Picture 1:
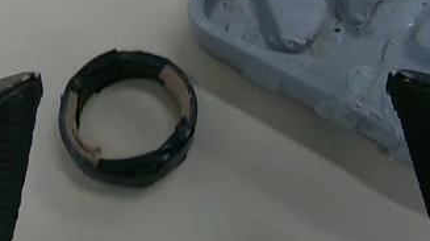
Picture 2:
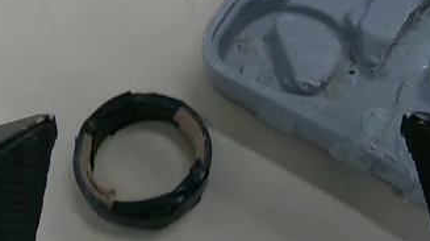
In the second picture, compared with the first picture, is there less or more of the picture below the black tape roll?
Less
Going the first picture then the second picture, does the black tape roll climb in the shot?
No
